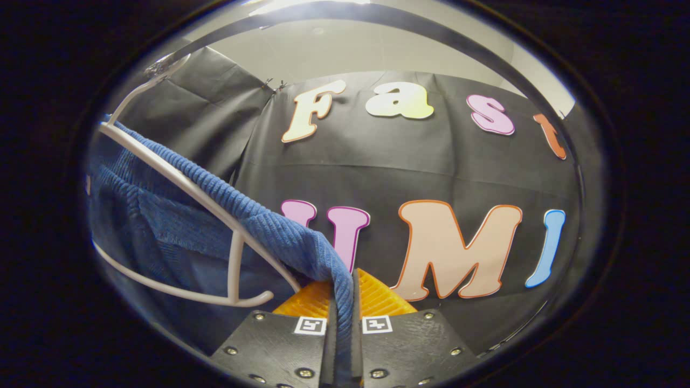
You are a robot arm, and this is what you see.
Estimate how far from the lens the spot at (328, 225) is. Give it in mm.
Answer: 467 millimetres
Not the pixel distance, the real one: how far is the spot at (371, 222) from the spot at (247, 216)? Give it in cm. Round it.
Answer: 35 centimetres
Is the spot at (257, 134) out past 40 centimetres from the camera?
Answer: yes
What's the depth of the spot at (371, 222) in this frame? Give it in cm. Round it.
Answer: 42 centimetres
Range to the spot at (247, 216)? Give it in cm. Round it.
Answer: 10 centimetres
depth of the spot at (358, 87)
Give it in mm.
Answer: 577 millimetres
